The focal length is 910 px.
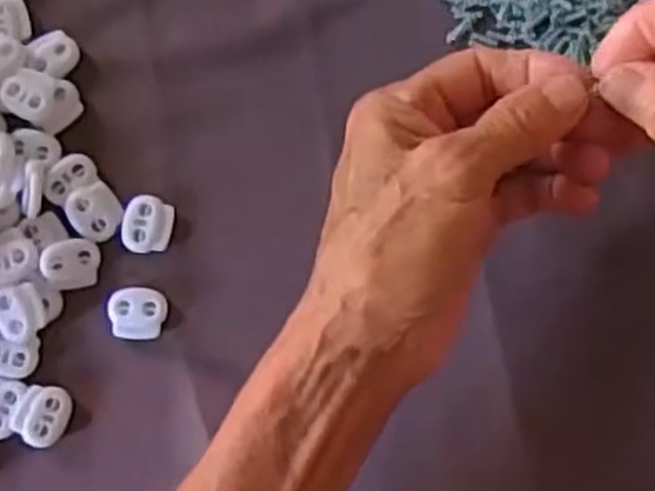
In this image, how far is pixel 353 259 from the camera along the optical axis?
271mm

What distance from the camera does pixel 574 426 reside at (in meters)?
0.348

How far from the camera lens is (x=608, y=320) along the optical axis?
34.9 centimetres

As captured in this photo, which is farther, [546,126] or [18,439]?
[18,439]

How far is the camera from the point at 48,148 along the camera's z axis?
1.197 feet

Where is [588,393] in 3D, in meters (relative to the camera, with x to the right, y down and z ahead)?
(0.099, 0.056, 0.349)

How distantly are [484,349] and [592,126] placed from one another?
10.1 centimetres

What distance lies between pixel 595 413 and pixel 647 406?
0.020 metres

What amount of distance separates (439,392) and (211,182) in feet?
0.397

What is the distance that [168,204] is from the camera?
0.363 metres

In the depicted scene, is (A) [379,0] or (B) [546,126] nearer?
(B) [546,126]

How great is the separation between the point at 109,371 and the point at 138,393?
14 millimetres

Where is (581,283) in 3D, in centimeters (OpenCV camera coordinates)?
(9.8, 1.5, 35.0)

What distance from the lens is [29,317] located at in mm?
354

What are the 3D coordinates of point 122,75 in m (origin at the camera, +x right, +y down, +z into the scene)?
(-0.083, -0.069, 0.370)

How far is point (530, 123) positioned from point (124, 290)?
0.559 ft

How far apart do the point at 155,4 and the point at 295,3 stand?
58mm

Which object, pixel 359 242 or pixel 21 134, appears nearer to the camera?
pixel 359 242

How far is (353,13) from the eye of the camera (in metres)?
0.367

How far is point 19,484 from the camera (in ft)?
1.185

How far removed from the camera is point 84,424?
1.185ft
